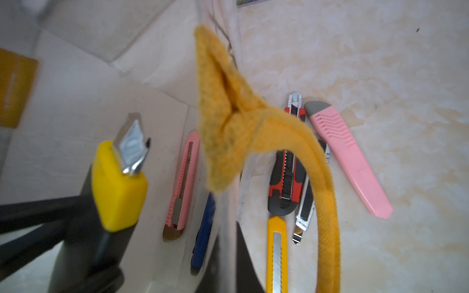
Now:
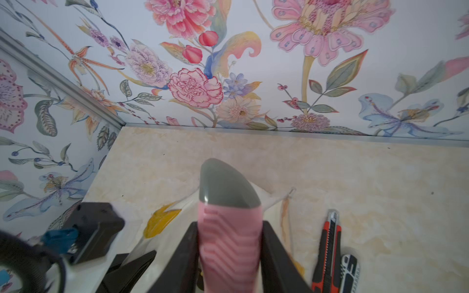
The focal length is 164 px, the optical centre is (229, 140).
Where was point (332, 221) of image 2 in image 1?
[293, 106]
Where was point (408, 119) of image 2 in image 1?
out of view
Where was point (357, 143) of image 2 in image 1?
out of view
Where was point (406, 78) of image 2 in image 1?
out of view
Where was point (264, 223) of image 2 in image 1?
on the gripper
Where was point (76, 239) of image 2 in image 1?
moved
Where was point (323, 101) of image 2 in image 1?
out of view
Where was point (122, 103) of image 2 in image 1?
out of view
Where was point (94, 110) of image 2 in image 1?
out of view
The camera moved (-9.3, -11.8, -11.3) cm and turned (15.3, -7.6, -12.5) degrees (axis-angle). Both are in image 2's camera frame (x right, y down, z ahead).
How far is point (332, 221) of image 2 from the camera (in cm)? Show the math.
In image 1: (293, 106)
Lens distortion: small, but non-square pixels can throw off triangulation
Estimated depth ~ 34.4 cm
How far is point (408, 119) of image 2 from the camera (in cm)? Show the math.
In image 1: out of view, so can't triangulate
Estimated depth ~ 35.6 cm
